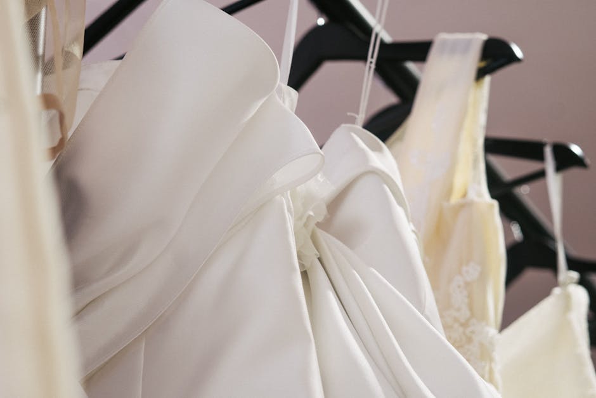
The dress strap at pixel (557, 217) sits 126.8 centimeters from the camera.
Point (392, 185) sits 81.7 centimeters from the camera.
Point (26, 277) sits 52.7 centimeters from the camera.
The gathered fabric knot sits 76.9 centimeters from the camera.
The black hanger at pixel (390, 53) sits 108.1 centimeters from the camera.
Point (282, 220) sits 71.4 centimeters from the camera.
